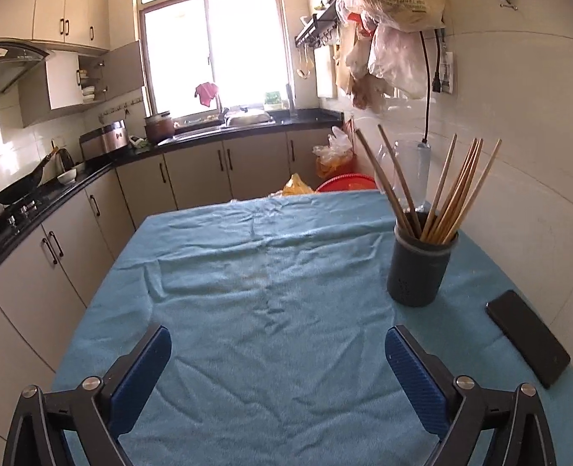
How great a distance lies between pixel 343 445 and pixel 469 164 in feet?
1.121

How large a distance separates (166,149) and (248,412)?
4.940ft

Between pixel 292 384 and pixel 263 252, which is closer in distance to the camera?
pixel 292 384

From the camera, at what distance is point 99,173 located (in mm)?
1167

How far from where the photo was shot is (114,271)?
0.400 metres

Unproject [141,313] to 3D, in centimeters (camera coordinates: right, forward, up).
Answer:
(-20.5, 31.1, -11.2)

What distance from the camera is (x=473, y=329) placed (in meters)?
0.248

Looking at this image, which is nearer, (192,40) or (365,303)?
(365,303)

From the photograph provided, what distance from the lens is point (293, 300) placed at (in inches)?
12.83

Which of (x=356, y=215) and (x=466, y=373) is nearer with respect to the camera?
(x=466, y=373)

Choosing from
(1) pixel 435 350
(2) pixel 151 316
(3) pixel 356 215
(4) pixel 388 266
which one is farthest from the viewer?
(3) pixel 356 215

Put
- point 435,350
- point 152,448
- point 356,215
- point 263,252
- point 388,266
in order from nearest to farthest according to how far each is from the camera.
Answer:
point 152,448 → point 435,350 → point 388,266 → point 263,252 → point 356,215

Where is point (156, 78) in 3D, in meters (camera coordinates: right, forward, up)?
(-1.034, 1.634, 1.283)

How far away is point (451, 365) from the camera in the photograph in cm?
21.3

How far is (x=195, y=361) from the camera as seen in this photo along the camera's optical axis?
0.816ft

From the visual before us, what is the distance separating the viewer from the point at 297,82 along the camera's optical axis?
1699mm

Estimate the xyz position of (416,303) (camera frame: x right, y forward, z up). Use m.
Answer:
(0.168, 0.292, -0.086)

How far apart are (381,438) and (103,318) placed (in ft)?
1.281

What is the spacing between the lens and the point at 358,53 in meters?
0.800

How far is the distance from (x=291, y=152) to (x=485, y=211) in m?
1.159

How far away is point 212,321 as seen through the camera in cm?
30.2

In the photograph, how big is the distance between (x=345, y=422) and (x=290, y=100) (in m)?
1.947

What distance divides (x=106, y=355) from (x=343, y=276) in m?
0.347
